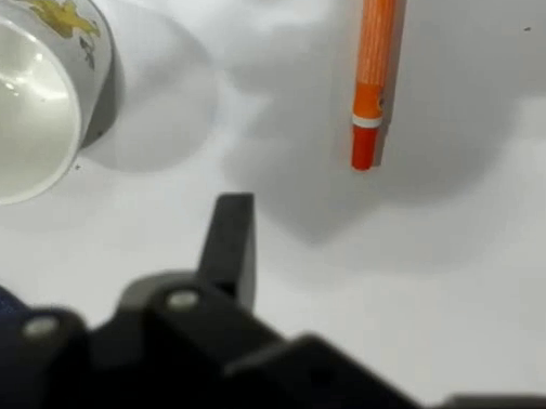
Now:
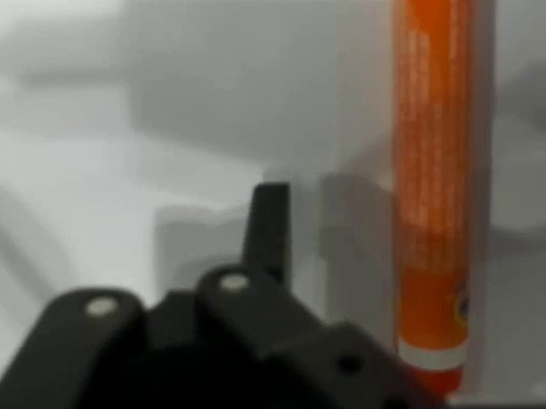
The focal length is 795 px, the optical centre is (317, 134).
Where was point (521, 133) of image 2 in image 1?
[415, 32]
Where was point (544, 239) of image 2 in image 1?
[420, 79]
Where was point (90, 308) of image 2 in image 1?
on the gripper
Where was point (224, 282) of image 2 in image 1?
on the gripper
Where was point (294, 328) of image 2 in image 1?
on the gripper
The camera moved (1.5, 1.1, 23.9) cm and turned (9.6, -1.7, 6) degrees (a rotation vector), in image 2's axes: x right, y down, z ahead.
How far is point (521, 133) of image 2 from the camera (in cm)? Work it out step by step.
Same point in image 1: (415, 32)
Lens distortion: small
Without the rotation = (415, 32) rotated by (-9.6, 1.7, -6) degrees = (434, 155)
Parallax in x = 434 - 521 = -87 px
Pixels from centre = 434 - 317 = 117 px
Depth = (focal length * move right - pixels from centre * move ahead) / parallax = (795 * 1.5 - 117 * 23.9) / (-87) = (1192.5 - 2796.3) / (-87) = -1603.8 / (-87) = 18.4 cm
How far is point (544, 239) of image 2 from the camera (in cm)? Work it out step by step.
Same point in image 1: (420, 79)
Lens distortion: small
Without the rotation = (420, 79) rotated by (-9.6, 1.7, -6) degrees = (445, 201)
Parallax in x = 445 - 544 = -99 px
Pixels from centre = 445 - 317 = 128 px
Depth = (focal length * move right - pixels from centre * move ahead) / parallax = (795 * 1.5 - 128 * 23.9) / (-99) = (1192.5 - 3059.2) / (-99) = -1866.7 / (-99) = 18.9 cm
